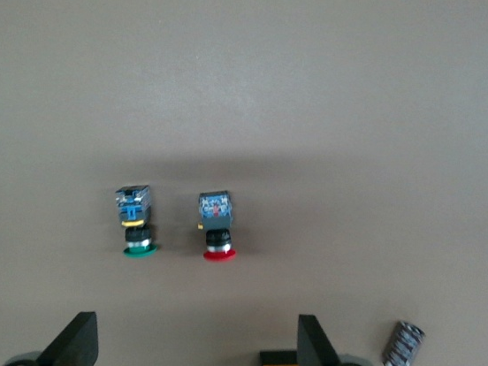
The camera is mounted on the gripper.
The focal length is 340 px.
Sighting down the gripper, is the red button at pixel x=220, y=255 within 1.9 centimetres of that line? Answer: no
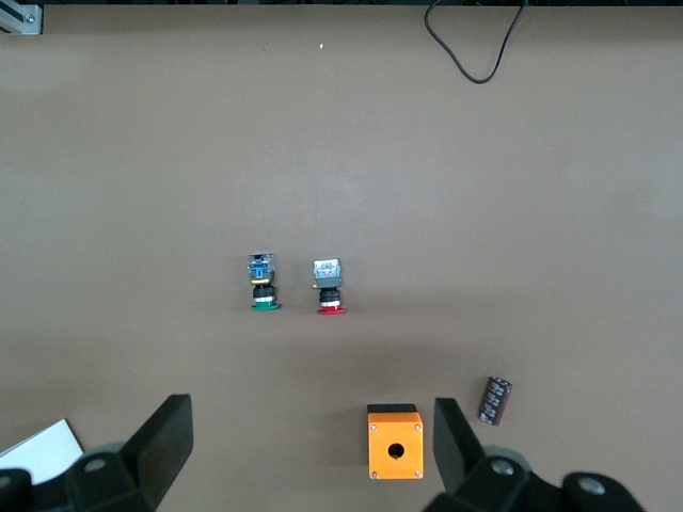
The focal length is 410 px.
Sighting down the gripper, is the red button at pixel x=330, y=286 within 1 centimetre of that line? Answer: no
